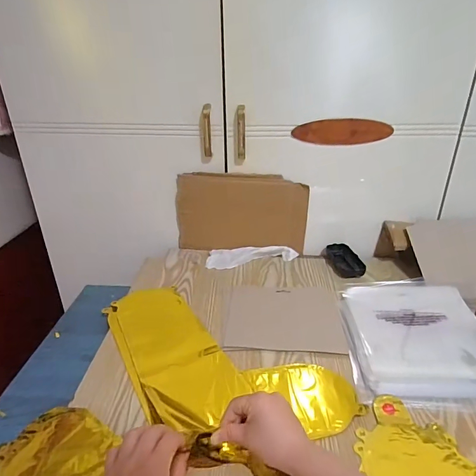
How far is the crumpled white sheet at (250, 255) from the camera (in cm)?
79.1
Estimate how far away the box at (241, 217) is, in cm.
78.8
